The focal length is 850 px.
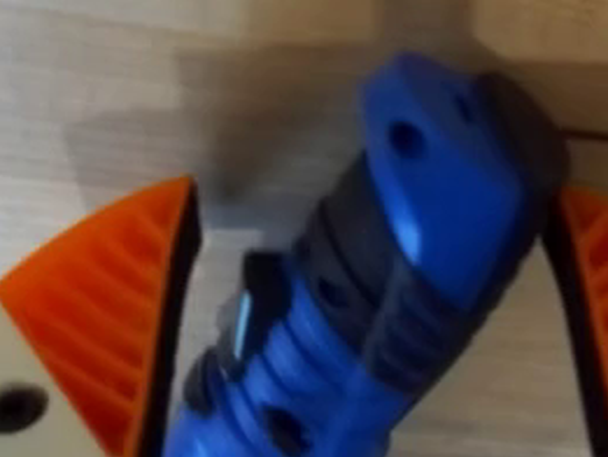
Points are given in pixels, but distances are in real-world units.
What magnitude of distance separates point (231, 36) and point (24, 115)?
4.8 centimetres

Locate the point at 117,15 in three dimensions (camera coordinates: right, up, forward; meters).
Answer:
(-0.035, 0.040, 0.160)

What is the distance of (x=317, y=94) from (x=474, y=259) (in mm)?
46

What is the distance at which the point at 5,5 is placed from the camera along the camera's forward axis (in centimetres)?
16.0

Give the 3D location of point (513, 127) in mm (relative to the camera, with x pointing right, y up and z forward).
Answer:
(44, 21, 176)

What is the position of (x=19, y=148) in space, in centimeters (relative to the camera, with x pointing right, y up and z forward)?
(-5.9, 1.7, 18.2)

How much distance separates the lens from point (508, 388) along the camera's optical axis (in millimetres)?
238

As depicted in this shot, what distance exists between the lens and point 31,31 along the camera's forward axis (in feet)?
0.536

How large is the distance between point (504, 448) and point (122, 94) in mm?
162

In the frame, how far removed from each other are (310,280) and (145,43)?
0.062 m

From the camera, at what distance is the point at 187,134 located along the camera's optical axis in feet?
0.579

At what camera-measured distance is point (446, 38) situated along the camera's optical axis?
157 millimetres

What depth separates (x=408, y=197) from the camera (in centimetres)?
17.1

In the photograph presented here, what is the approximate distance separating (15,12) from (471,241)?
98 mm

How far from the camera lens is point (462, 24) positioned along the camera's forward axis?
154 mm

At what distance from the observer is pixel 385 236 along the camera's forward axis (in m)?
0.177

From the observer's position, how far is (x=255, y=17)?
0.157 metres

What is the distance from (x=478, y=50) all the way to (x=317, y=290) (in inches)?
2.51
